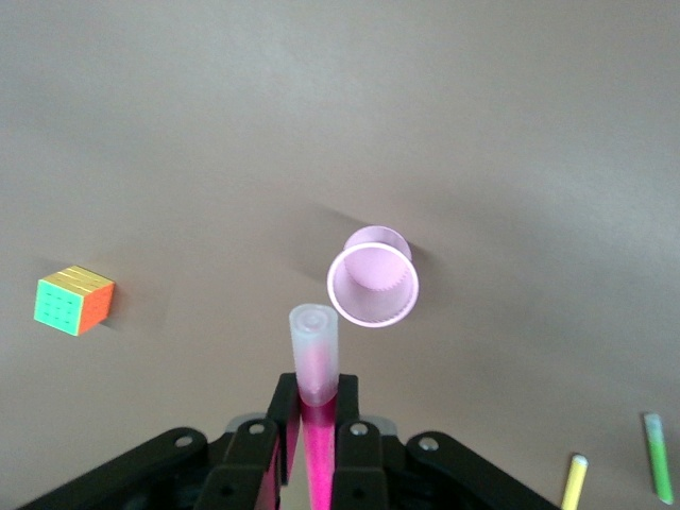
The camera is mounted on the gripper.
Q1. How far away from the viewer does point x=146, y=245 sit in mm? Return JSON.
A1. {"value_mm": 538}

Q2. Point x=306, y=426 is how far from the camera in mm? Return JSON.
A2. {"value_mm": 159}

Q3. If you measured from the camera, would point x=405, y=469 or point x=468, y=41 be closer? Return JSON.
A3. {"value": "point x=405, y=469"}

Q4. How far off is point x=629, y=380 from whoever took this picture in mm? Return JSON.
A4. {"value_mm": 507}

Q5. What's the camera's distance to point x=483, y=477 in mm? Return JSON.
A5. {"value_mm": 96}

